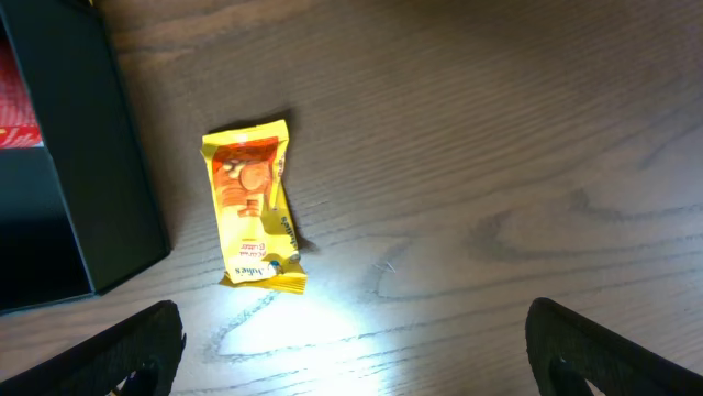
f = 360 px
> To sit in the horizontal centre of the image, should the box at 81,226 move right or left?
right
> Keeping the gripper still, would the yellow snack packet need to go left to be in line with it? (Y/N)
N
> Starting from the yellow snack packet, which way in the image do you go to reach the box at 81,226: up or down?
down
